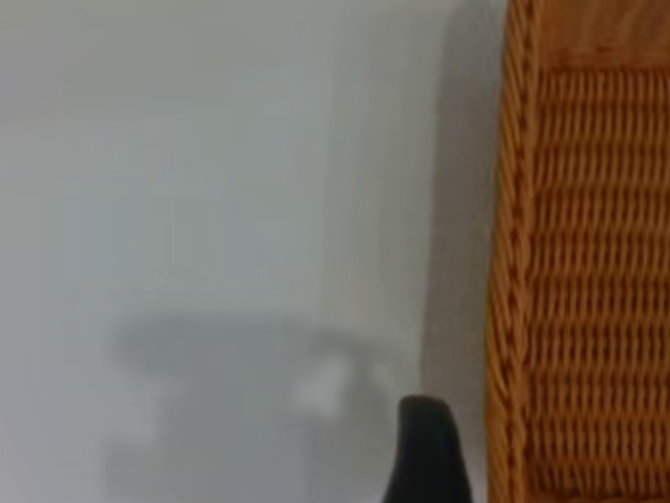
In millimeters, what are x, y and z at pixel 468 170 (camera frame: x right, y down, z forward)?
(70, -42, 422)

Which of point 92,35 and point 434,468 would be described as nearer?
point 434,468

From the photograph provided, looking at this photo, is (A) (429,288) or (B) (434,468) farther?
(A) (429,288)

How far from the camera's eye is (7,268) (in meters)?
0.396

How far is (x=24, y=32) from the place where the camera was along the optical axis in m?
0.423

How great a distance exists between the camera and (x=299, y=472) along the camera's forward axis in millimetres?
378

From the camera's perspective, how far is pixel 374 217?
1.370 feet

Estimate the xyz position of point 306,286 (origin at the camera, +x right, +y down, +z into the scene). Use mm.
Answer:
(-15, 18, 408)

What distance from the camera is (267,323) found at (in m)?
0.401

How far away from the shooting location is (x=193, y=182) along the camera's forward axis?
413mm

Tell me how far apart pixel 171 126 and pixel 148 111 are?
0.047 ft

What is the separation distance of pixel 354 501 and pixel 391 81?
216 millimetres

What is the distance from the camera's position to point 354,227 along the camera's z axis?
0.416 m

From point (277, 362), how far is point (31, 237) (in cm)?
13.8

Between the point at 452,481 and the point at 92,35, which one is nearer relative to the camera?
the point at 452,481

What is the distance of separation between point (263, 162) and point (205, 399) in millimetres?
125

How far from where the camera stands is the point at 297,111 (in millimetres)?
423

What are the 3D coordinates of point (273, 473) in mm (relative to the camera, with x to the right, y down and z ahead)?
(-29, 105, 377)

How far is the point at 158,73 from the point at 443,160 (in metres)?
0.156

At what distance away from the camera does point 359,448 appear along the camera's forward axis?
0.384m

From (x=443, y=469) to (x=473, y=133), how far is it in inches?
13.40
